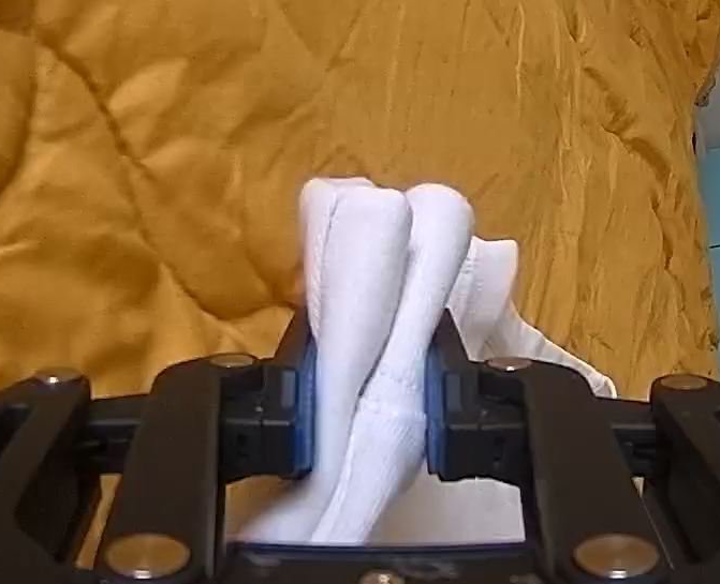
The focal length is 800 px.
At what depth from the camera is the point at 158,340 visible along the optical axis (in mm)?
180

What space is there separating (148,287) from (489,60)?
0.798 ft

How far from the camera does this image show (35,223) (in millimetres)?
149

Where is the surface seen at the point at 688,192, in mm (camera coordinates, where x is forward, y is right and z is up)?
(1024, 448, 124)

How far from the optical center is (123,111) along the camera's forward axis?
0.17 m

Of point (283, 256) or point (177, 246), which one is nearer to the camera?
point (177, 246)

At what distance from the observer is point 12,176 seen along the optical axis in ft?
0.47

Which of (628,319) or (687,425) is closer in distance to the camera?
(687,425)

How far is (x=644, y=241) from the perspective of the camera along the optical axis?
607 mm

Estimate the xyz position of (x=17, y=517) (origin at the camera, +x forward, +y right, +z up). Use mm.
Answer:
(70, -32, -23)

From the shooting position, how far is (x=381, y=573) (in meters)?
0.07

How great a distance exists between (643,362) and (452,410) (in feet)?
1.79

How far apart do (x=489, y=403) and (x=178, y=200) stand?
0.11 metres

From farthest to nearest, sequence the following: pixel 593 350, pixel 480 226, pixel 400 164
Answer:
pixel 593 350, pixel 480 226, pixel 400 164

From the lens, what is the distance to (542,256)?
413 millimetres

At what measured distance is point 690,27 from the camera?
4.384 feet

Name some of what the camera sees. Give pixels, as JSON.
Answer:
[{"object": "white garment", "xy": [381, 280]}]

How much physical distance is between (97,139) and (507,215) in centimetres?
24.1
